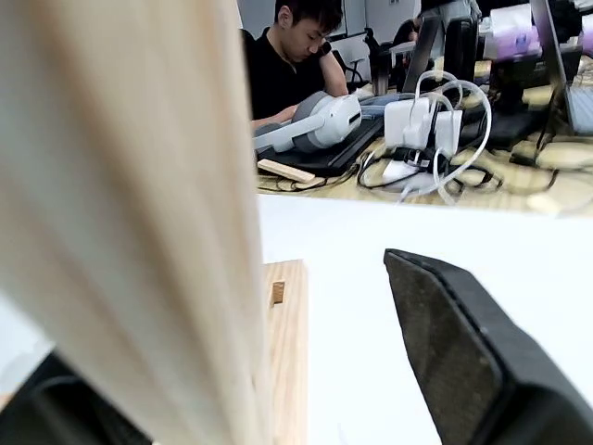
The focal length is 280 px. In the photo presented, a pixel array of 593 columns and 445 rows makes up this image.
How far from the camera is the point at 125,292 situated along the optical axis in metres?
0.063

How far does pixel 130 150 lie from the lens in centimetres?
6.6

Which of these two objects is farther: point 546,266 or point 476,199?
point 476,199

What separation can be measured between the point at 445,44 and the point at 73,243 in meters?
1.142

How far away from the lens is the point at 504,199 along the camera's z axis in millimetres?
392

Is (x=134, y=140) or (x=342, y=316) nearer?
(x=134, y=140)

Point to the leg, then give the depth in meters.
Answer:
(138, 213), 0.064 meters

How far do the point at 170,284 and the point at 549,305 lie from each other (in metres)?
0.301

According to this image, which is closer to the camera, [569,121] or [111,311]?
[111,311]

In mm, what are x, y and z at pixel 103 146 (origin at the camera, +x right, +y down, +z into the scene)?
(-44, -21, 64)

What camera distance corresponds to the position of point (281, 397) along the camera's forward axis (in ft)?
0.622

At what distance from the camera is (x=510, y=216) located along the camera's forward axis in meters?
0.347

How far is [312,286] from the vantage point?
30.6 centimetres

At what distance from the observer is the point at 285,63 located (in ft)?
3.416

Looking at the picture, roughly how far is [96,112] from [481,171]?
490 millimetres

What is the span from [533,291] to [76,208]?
326 millimetres

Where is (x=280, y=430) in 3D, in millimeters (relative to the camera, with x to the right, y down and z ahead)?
(-10, 118, 173)

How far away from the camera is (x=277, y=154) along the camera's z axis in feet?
2.213
